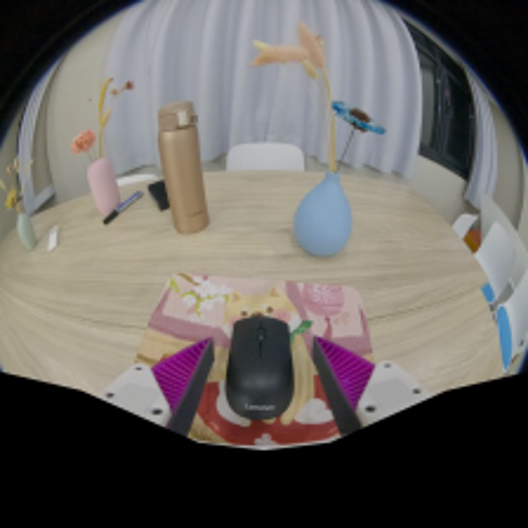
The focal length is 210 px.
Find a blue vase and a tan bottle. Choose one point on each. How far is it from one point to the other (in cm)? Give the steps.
Blue vase: pixel (324, 218), depth ~ 25.1 cm
Tan bottle: pixel (177, 144), depth ~ 23.0 cm
Offset in the image plane ~ 22.0 cm
Depth offset = 25.1 - 23.0 = 2.1 cm
Total distance = sqrt(offset in the image plane**2 + depth offset**2) = sqrt(22.0**2 + 2.1**2) = 22.1 cm
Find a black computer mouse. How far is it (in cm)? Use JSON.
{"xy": [260, 375], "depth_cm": 14.8}
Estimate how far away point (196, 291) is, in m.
0.248
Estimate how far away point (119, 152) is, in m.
0.712
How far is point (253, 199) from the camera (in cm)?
43.3
